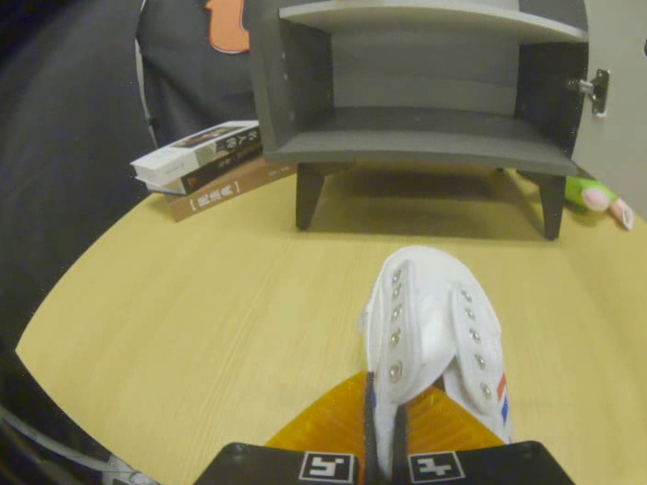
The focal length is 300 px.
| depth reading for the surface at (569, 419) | 124 millimeters |
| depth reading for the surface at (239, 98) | 770 millimeters |
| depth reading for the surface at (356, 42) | 419 millimeters |
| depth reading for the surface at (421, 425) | 83 millimeters |
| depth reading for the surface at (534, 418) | 138 millimeters |
